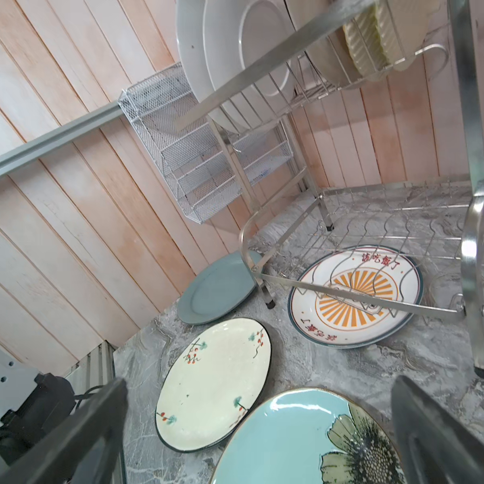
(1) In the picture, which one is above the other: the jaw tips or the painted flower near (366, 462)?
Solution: the jaw tips
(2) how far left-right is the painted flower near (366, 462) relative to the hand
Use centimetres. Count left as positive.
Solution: -9.7
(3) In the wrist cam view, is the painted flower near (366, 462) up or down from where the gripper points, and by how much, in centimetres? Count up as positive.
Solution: -19.8
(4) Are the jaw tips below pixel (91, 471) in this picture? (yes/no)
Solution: no
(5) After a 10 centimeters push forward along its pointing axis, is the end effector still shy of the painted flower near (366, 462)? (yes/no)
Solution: no
